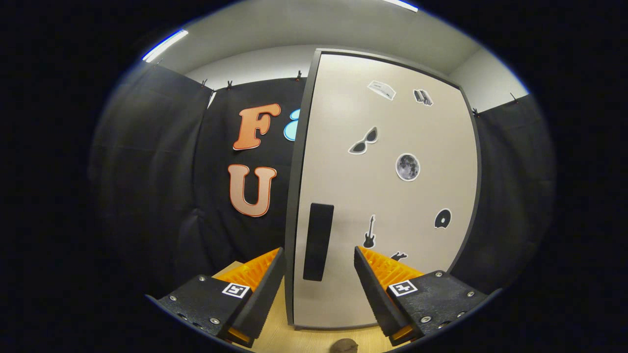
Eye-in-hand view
Need depth of the shoe cabinet door @ column 387, row 196 from the camera. Measure in centimetres. Format: JSON

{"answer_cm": 23.0}

From the camera, how far is the dark vertical handle @ column 318, row 242? Measure in centimetres. Format: JSON

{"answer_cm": 21.4}

Would point column 221, row 144 be farther from the viewpoint than point column 374, row 220? Format: JSON

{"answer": true}

what's the real distance point column 368, row 94 to the shoe cabinet door @ column 387, row 196
Measure in centimetres. Format: JSON

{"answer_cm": 20.0}

nearer the camera? point column 368, row 94 or point column 269, row 146
Format: JSON

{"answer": "point column 368, row 94"}

I need to know if point column 356, row 121 is closer than 40cm to the camera. Format: JSON

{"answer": true}

distance from camera to point column 402, row 176? Measure in centimetres. Format: JSON

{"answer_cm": 22.8}

Camera-to-point column 397, row 239 range? Measure in centimetres. Format: JSON

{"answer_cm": 23.0}

